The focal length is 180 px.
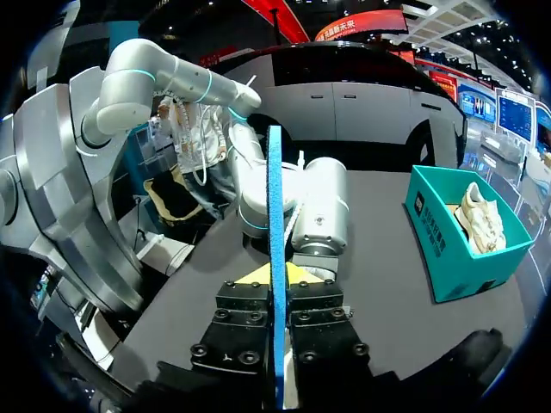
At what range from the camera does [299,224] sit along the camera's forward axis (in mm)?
299

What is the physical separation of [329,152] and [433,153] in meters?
1.461

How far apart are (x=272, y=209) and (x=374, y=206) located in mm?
538

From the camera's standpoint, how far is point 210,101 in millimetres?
428

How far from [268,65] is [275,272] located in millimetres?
2679

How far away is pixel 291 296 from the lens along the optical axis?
7.9 centimetres

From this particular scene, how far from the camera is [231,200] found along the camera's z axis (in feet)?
4.394

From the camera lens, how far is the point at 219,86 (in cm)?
40.2

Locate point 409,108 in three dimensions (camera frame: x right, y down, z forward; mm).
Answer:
(1667, -1144, 1695)

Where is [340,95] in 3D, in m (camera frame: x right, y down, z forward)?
(0.768, -1.284, 1.950)

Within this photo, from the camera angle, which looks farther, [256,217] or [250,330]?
[256,217]

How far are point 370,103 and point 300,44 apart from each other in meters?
1.220

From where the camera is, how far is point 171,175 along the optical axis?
68.49 inches

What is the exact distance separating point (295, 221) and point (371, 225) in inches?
10.86

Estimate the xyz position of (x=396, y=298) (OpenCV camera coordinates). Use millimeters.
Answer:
(230, 197, 264)

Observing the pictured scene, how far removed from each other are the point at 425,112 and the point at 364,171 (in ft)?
6.626

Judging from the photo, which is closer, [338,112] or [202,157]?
[202,157]

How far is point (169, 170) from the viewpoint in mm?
1734

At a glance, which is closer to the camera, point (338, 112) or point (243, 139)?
point (243, 139)

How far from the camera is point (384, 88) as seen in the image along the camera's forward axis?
169.1 centimetres

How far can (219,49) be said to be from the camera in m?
3.734

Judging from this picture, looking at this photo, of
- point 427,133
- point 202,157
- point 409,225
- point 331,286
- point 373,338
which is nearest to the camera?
point 331,286

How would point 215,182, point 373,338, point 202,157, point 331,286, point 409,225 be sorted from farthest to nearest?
1. point 215,182
2. point 202,157
3. point 409,225
4. point 373,338
5. point 331,286
